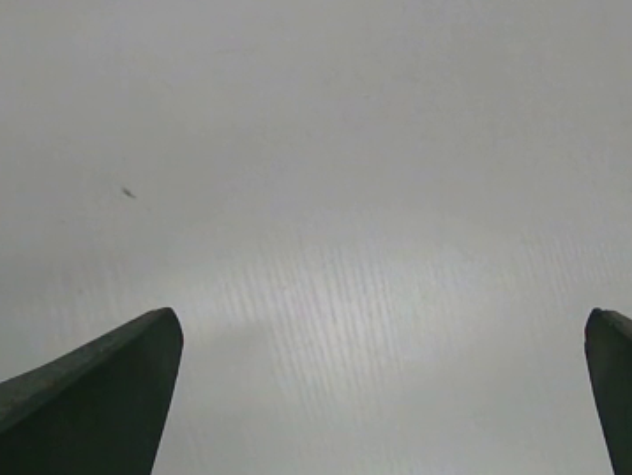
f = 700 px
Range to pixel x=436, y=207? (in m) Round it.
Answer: ~0.38 meters
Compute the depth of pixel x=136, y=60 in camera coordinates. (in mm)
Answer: ~352 millimeters
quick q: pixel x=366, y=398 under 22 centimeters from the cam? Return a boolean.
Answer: false
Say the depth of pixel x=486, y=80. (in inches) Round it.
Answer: ~16 inches
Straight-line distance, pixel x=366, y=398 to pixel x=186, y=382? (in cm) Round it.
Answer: ~9 centimeters
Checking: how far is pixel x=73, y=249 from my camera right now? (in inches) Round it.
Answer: ~13 inches
